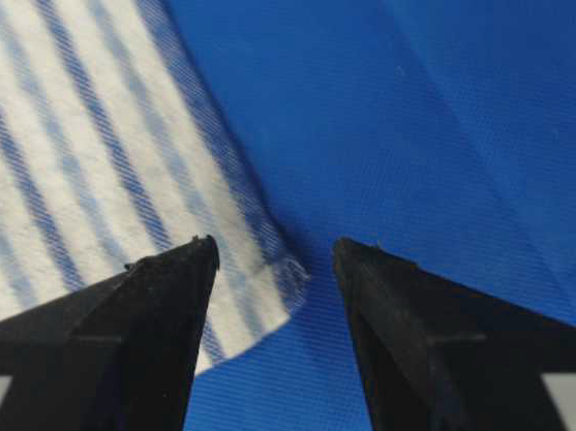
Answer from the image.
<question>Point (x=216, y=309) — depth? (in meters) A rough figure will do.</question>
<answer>0.19</answer>
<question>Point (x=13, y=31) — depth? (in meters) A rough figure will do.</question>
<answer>0.20</answer>
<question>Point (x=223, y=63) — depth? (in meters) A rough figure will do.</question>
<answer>0.20</answer>
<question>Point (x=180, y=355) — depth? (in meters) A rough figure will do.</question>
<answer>0.13</answer>
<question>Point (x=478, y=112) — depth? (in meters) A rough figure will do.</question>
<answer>0.20</answer>
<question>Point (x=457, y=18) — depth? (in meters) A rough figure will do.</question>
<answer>0.20</answer>
